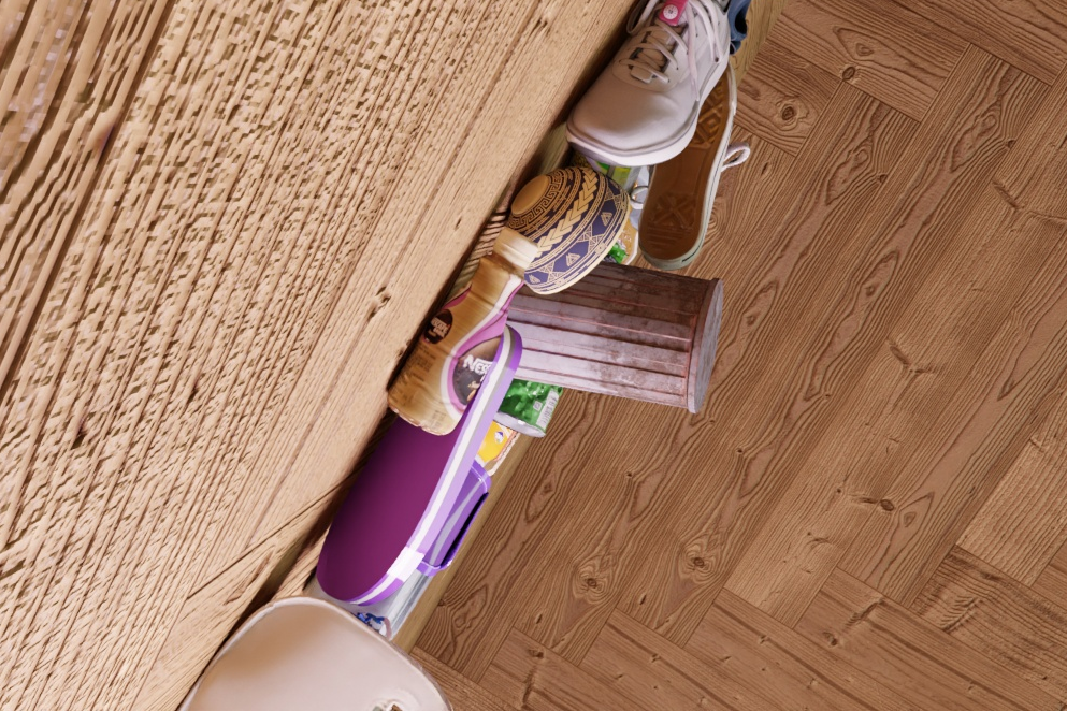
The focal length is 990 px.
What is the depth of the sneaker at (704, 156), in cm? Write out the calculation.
Opposite edges: (735, 75), (642, 256)
True size parallel to the image plane: about 20.2 cm
Size in pixels = sqrt((735 - 642)^2 + (256 - 75)^2) = 203 px
Depth = focal length * true size / size in pixels = 990 * 20.2 / 203 = 98.5 cm
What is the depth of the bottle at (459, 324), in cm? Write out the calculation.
Opposite edges: (519, 234), (411, 425)
True size parallel to the image plane: about 17.1 cm
Size in pixels = sqrt((519 - 411)^2 + (425 - 234)^2) = 219 px
Depth = focal length * true size / size in pixels = 990 * 17.1 / 219 = 77.3 cm
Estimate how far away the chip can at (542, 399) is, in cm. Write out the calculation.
Opposite edges: (623, 229), (518, 433)
True size parallel to the image plane: about 23.6 cm
Size in pixels = sqrt((623 - 518)^2 + (433 - 229)^2) = 229 px
Depth = focal length * true size / size in pixels = 990 * 23.6 / 229 = 102.0 cm
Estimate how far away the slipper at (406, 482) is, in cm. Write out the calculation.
Opposite edges: (507, 326), (347, 603)
True size parallel to the image plane: about 27.1 cm
Size in pixels = sqrt((507 - 347)^2 + (603 - 326)^2) = 320 px
Depth = focal length * true size / size in pixels = 990 * 27.1 / 320 = 83.8 cm
